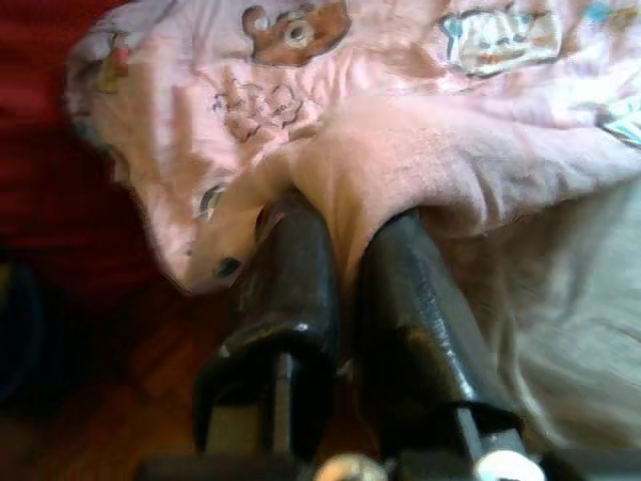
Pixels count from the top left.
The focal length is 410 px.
What's the depth to the pink printed blanket at (x=400, y=129)? Answer in a sentence. -> The pink printed blanket at (x=400, y=129) has a depth from the camera of 7.8 centimetres.
Need depth of point (x=106, y=354) from the camera. Answer in a sentence. -> Point (x=106, y=354) lies at roughly 78.3 centimetres from the camera.
Could you estimate how far point (x=144, y=380) is from the camera? Answer in a sentence. -> Point (x=144, y=380) lies at roughly 75.9 centimetres from the camera.
Is point (x=458, y=52) farther from the camera than point (x=231, y=164), or is it the other way around? Answer in a sentence. -> Out of point (x=458, y=52) and point (x=231, y=164), the one further from the camera is point (x=458, y=52).
Range to point (x=307, y=102)? Answer in a sentence. -> From the viewpoint of this photo, point (x=307, y=102) is 44.3 centimetres away.
I need to know: is point (x=563, y=31) over 30 centimetres from the camera? -> yes
What is the distance between the camera and point (x=76, y=400)? Answer in a sentence. -> From the look of it, point (x=76, y=400) is 76.4 centimetres from the camera.
What's the straight distance from point (x=76, y=400) over to the pink printed blanket at (x=400, y=129)? Answer in a sentence. -> The vector from point (x=76, y=400) to the pink printed blanket at (x=400, y=129) has a length of 91.2 centimetres.
